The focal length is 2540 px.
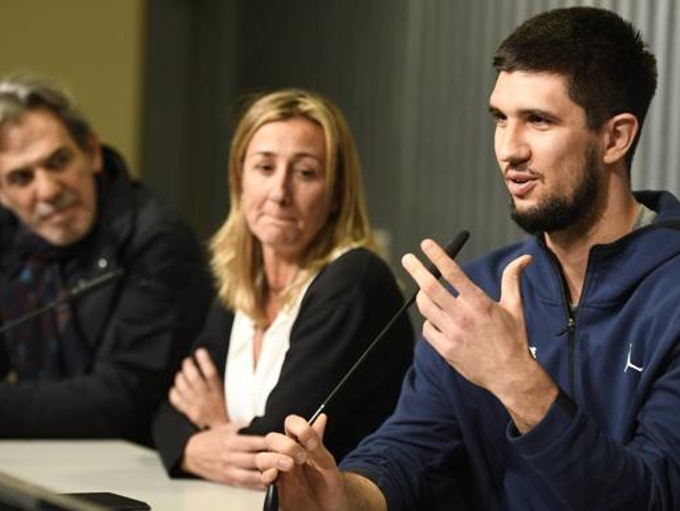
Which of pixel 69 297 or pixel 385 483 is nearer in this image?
pixel 385 483

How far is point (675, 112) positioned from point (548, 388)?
3.11 metres

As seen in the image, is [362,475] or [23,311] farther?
[23,311]

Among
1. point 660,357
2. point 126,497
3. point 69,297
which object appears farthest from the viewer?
point 69,297

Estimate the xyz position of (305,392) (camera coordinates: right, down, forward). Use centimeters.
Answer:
(-6, 25, 462)

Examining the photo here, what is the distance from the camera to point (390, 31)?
8.47 meters

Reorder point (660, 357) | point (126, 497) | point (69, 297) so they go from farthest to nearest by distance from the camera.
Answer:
point (69, 297) > point (126, 497) > point (660, 357)

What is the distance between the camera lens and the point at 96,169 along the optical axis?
6654 millimetres

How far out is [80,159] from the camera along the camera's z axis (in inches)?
258

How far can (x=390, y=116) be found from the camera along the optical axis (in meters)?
8.47

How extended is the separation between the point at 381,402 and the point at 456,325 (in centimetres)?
156

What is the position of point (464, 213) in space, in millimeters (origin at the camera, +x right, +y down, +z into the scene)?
(377, -128, 7689)

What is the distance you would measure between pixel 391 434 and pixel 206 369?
47.3 inches

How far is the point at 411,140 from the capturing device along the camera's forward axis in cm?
822

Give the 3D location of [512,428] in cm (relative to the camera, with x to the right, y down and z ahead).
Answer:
(23, 23, 342)

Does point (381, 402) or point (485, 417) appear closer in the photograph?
point (485, 417)

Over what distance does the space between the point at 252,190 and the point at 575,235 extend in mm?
1373

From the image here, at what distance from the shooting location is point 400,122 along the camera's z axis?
329 inches

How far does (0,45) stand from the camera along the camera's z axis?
31.0 ft

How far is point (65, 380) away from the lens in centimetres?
597

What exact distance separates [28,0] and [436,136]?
2217mm

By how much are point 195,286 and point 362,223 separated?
130cm

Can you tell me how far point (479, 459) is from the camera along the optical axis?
13.0ft
